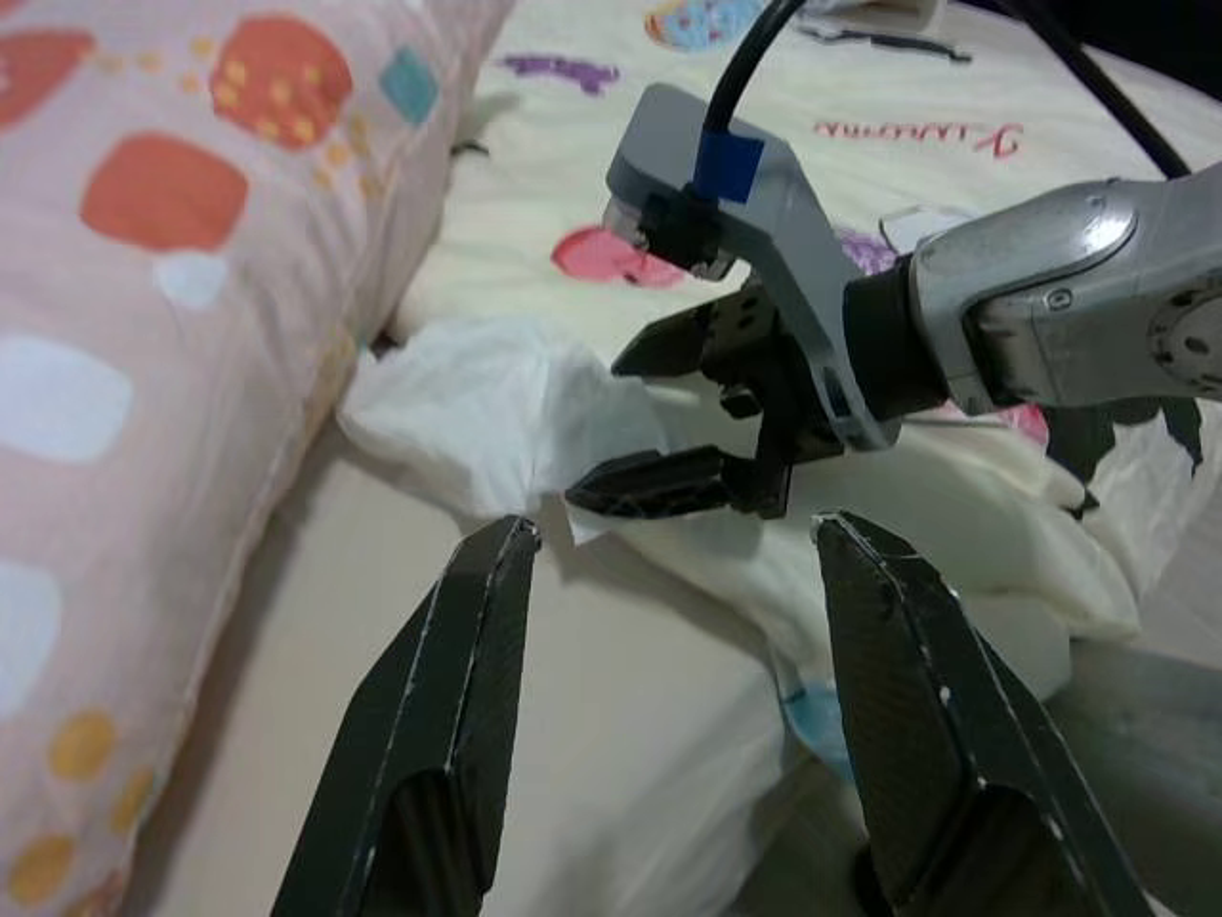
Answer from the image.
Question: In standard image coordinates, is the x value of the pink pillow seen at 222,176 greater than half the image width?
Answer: no

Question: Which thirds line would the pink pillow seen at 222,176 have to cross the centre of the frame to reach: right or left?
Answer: right

